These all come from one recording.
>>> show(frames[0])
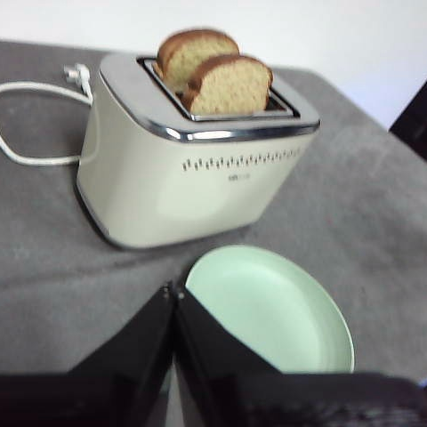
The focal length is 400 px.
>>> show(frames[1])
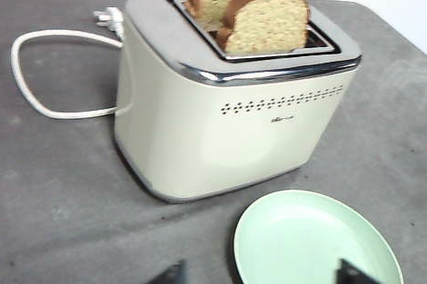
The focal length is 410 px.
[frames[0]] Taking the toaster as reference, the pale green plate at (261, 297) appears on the right side in the photo.
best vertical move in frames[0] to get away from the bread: down
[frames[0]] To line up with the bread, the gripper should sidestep right.
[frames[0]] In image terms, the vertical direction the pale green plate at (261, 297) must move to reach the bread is up.
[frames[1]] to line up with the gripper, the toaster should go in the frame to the right.
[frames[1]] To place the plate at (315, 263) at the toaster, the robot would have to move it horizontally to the left in the image.
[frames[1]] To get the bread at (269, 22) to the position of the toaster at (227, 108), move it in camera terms 3.9 centimetres to the left, 8.8 centimetres down and 2.1 centimetres back.
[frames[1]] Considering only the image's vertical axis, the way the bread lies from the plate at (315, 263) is up.
